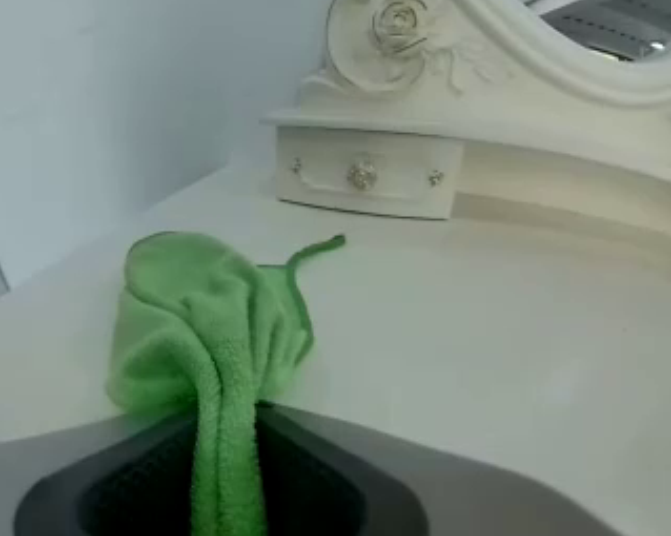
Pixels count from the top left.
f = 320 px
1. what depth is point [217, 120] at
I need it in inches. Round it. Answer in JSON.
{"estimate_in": 17}
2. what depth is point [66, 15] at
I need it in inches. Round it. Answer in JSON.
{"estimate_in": 13}
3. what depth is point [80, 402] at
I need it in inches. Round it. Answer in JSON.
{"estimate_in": 4}
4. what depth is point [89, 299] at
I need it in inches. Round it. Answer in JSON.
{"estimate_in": 6}
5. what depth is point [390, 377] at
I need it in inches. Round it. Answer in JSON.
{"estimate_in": 6}
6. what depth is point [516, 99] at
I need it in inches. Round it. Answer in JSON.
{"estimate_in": 13}
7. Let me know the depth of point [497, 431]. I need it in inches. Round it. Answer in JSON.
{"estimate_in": 5}
